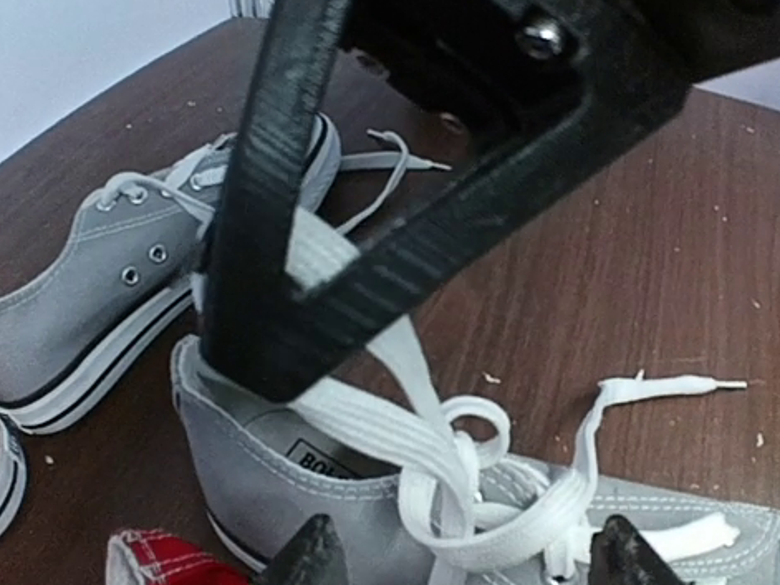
If the robot collected items in top-down order as shown in the photo, which of the red sneaker near (158, 574) or the grey shoe near (47, 347) would be collected earlier?
A) the grey shoe
B) the red sneaker
=> A
Suppose both were swapped for identical balls at the same spots. Which ball would appear tinier, the red sneaker near (158, 574) or the grey shoe near (47, 347)?
A) the red sneaker
B) the grey shoe
=> B
Would rotating the camera to the right push the grey shoe near (47, 347) further from the centre of view?
A) yes
B) no
=> A
Suppose the image is mirrored across its vertical midline. Is the grey shoe near (47, 347) then right or left of centre?
A) left
B) right
=> B
To drag a selection box from the center of the grey shoe near (47, 347) to the center of the red sneaker near (158, 574) in top-origin pixel coordinates, would the y displacement be negative or positive?
A) positive
B) negative
=> A
